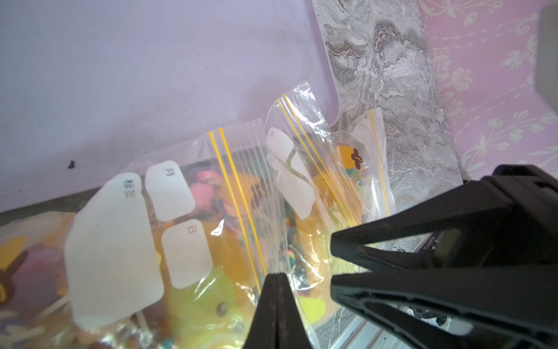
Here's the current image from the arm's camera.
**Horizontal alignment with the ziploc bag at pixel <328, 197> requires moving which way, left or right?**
I'm going with right.

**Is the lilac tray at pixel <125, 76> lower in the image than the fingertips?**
No.

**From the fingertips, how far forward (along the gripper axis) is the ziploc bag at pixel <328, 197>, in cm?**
8 cm ahead.

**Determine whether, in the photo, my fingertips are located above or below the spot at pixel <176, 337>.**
In the photo, the fingertips are above the spot at pixel <176, 337>.

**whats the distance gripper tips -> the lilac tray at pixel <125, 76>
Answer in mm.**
Distance is 167 mm.

